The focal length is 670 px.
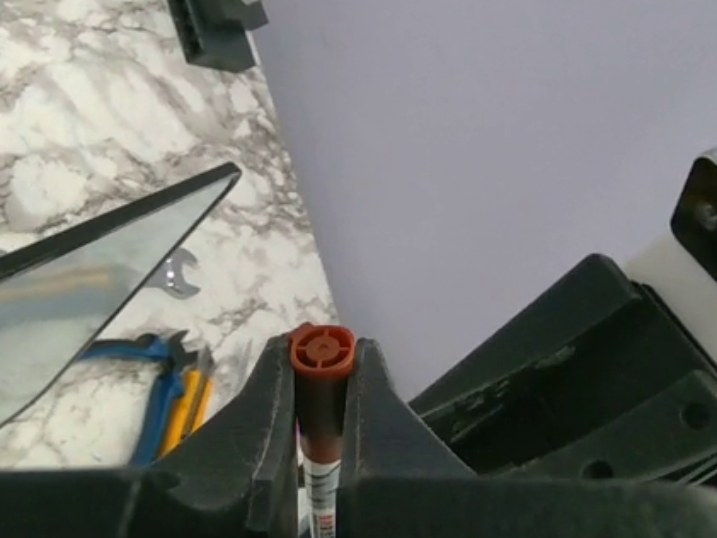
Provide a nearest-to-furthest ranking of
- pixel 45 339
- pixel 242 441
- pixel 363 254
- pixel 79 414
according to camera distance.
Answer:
pixel 242 441 < pixel 45 339 < pixel 79 414 < pixel 363 254

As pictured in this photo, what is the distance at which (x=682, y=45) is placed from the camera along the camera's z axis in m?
0.682

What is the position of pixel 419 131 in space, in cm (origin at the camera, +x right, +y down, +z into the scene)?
(7.3, -16.2, 79.2)

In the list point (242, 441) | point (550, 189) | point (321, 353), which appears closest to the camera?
point (242, 441)

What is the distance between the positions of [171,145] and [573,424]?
1.578 feet

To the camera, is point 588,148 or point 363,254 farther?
point 363,254

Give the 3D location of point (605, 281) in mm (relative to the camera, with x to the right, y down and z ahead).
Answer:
(80, 4, 215)

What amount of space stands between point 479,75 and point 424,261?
8.84 inches

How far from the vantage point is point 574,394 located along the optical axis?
0.724 ft

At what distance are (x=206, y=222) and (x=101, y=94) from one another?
0.146m

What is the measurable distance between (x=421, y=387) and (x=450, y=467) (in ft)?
2.524

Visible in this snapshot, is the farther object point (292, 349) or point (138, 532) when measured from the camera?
point (292, 349)

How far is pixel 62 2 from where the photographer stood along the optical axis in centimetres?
52.2

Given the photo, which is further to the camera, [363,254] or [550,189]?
[363,254]

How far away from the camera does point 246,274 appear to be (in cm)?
65.7

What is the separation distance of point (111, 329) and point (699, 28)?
63.0 centimetres

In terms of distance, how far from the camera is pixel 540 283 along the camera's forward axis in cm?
76.3

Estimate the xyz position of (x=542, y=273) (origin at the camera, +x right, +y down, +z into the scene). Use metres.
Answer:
(0.210, 0.005, 0.761)

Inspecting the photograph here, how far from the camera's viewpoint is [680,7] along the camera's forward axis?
2.225 ft

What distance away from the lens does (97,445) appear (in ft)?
1.443

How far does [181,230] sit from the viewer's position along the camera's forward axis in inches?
11.47

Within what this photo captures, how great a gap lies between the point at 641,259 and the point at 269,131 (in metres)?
0.614

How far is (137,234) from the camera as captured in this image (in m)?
0.232
